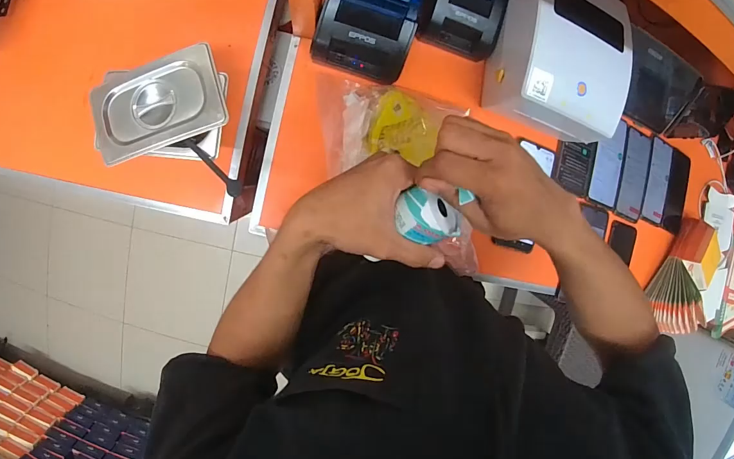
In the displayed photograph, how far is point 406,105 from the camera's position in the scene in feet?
1.604

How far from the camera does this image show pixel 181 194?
82.2cm

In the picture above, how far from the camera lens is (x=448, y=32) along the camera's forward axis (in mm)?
515

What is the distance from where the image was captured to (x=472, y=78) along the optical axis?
1.853ft

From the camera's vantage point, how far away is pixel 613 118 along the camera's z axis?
45.3 centimetres

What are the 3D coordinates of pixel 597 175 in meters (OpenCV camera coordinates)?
(0.414, -0.089, 0.610)

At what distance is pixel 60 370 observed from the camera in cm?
125.1

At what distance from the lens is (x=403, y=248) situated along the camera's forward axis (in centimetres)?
31.6

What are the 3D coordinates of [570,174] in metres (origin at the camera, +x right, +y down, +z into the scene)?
(0.351, -0.088, 0.607)

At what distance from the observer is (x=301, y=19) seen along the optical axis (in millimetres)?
518

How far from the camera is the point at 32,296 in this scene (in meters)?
1.205

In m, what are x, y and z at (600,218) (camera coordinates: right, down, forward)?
(0.427, -0.015, 0.623)
